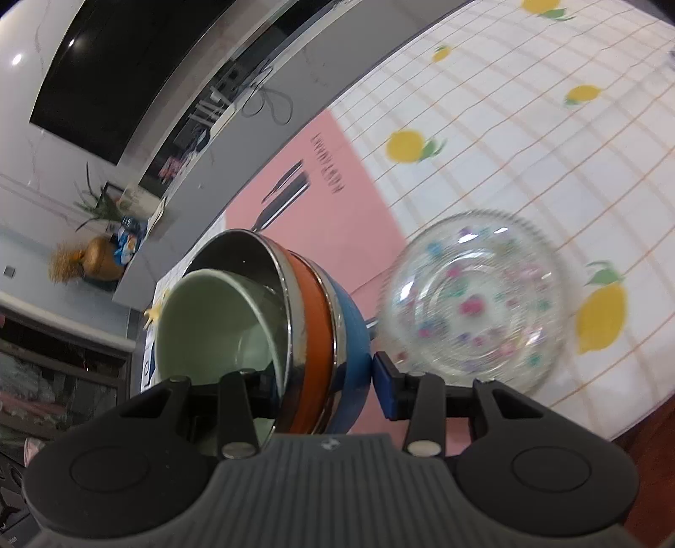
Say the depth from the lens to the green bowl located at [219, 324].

~16.1 centimeters

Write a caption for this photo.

A gripper reaches toward nested bowls beside a clear plate on a lemon-patterned tablecloth.

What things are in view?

In view are a black gripper, a stack of bowls, a clear patterned plate, a lemon-print cloth with a pink section, a dark wall-mounted screen, a cable and a vase with dried stems.

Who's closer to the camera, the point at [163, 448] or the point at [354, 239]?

The point at [163, 448]

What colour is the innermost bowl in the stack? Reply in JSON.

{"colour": "light green"}

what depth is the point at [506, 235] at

~20.8 centimeters

